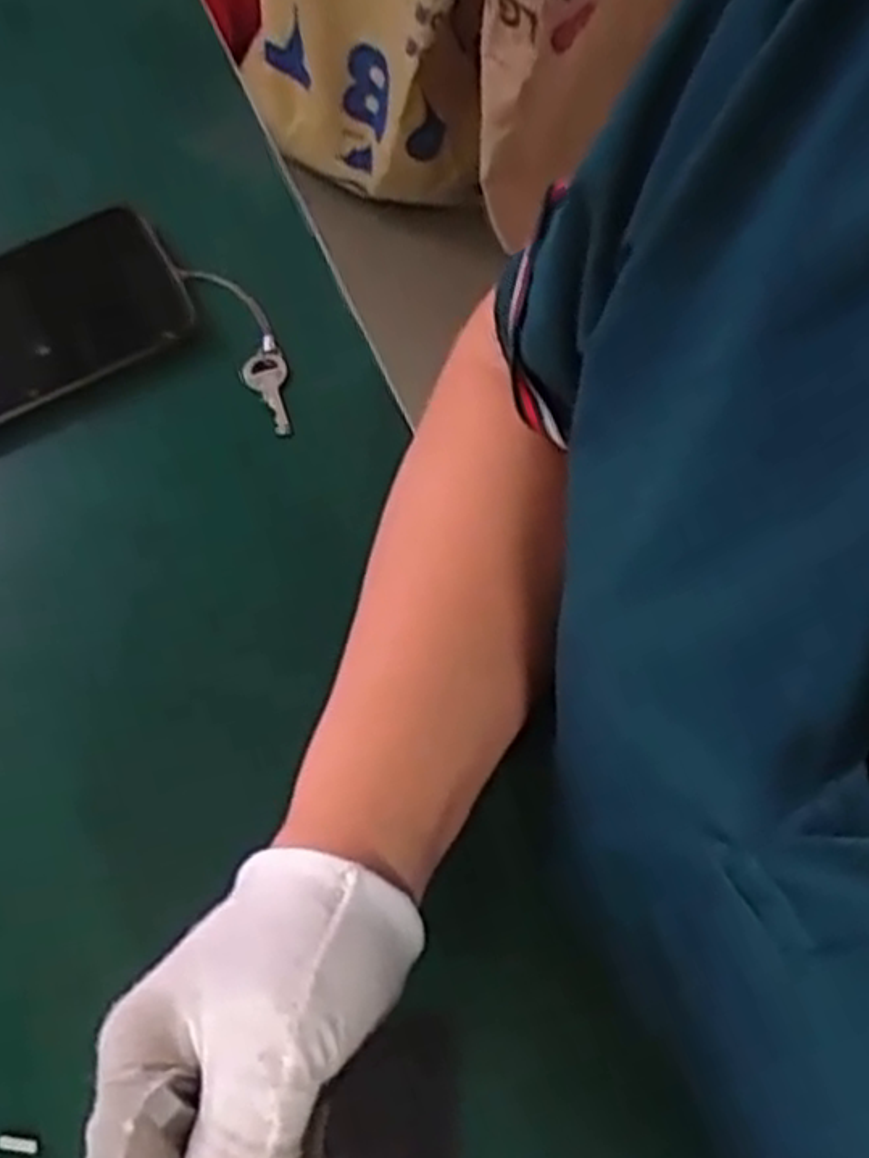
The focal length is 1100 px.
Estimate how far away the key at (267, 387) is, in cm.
46.1
